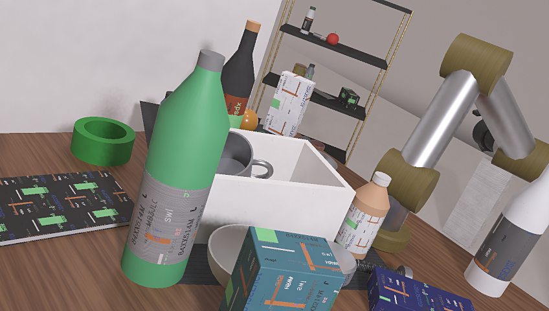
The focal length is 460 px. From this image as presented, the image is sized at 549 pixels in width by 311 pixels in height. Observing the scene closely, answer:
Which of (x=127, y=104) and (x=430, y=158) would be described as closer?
(x=430, y=158)

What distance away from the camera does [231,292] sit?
1.706ft

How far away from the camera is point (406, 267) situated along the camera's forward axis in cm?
79.1

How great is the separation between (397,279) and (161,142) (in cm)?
44.9

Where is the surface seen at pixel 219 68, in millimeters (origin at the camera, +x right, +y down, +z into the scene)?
(-63, -99, 524)

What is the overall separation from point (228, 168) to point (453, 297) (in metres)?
0.436

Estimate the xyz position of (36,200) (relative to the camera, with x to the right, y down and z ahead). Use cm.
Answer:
(-34.8, 6.6, 67.3)

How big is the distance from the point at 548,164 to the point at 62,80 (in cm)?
103.5

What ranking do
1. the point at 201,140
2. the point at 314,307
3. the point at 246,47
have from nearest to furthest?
the point at 314,307 → the point at 201,140 → the point at 246,47

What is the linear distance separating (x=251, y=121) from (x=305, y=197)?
1.489 feet

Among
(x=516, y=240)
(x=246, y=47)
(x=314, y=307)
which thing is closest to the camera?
(x=314, y=307)

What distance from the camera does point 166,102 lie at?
21.08 inches

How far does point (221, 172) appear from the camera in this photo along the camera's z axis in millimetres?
817

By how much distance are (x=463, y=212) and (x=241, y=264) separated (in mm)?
2533

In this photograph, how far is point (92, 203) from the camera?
2.330ft

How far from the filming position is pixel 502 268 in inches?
33.50

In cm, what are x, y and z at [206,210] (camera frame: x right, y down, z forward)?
(-10.3, 8.3, 69.8)

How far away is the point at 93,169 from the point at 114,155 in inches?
1.72

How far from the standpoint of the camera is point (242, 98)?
0.968 m

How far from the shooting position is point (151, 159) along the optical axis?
54.9 cm

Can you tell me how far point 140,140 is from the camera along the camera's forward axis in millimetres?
977

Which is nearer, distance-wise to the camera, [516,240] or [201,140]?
[201,140]

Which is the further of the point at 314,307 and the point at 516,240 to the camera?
the point at 516,240
